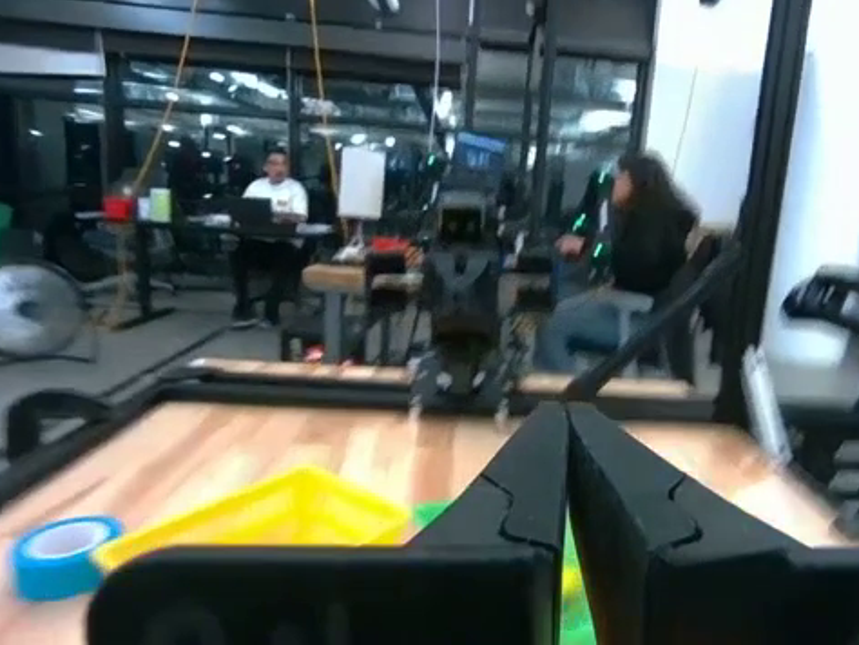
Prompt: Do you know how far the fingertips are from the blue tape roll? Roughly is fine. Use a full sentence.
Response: The straight-line distance between the gripper tips and the blue tape roll is 418 millimetres.

